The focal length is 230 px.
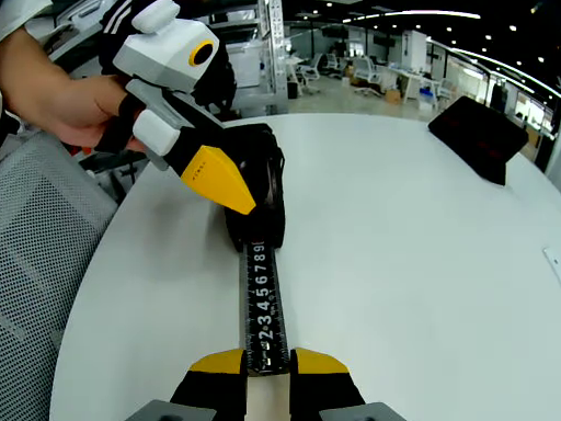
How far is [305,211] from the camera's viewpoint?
0.228 meters

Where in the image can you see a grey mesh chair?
(15, 284)

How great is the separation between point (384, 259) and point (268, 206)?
105 millimetres

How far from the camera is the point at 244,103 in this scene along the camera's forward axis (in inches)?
36.68

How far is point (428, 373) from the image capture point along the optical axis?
10.1 cm

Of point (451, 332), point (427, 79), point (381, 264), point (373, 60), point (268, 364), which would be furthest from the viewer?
point (373, 60)

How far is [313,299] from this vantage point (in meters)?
0.155

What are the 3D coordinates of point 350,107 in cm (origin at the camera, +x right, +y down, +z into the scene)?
(99.5, -147.7, 299.0)

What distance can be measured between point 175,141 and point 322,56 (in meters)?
5.739

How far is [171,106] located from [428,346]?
0.819ft

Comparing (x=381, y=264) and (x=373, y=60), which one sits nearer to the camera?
(x=381, y=264)

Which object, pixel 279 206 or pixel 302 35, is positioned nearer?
pixel 279 206

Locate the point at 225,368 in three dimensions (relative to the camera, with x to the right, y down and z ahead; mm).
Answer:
(-22, 63, 75)

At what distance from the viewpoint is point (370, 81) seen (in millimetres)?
3859

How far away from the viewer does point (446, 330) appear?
0.402ft

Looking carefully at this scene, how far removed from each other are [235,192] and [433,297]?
169 mm

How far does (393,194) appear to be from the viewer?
0.247m

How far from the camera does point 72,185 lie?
20.0 cm
